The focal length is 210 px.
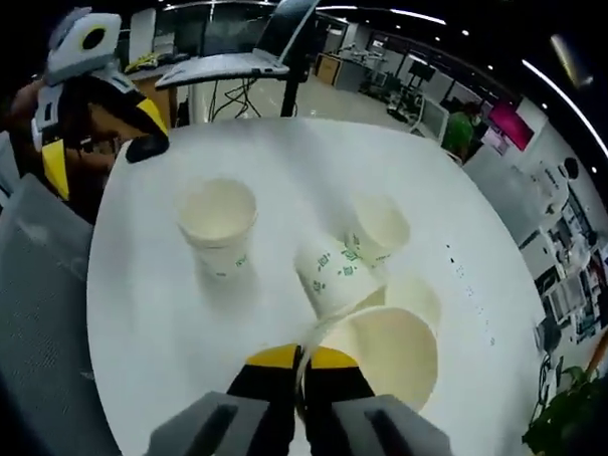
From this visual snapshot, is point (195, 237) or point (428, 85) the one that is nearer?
point (195, 237)

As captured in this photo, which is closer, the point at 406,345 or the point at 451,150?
the point at 406,345

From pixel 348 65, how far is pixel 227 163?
4481 mm

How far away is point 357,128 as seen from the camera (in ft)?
1.981

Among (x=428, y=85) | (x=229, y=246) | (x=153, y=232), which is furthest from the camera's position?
(x=428, y=85)

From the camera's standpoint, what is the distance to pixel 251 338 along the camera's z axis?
0.193 meters

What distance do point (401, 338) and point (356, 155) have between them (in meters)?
0.446

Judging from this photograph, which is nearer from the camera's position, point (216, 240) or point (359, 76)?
point (216, 240)

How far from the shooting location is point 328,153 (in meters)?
0.448

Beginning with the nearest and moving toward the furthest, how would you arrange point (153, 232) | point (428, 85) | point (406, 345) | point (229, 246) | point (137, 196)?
point (406, 345)
point (229, 246)
point (153, 232)
point (137, 196)
point (428, 85)

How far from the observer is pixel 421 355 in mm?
108

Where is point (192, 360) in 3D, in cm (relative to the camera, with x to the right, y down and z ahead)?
(-11.4, 13.3, 16.0)

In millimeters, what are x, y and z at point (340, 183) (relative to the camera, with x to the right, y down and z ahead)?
(69, -85, 389)

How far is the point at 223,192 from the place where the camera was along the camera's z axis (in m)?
0.174

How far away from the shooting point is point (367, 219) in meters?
0.225

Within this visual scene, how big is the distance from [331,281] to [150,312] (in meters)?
0.204

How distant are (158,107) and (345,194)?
1.702m

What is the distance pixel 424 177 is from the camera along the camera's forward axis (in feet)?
1.732

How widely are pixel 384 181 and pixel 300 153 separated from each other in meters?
0.194

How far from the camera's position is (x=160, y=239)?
0.231m

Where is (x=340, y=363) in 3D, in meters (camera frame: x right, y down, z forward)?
(0.018, 0.064, 0.084)

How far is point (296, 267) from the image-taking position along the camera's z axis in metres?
0.258

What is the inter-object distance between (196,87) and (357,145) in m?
1.513
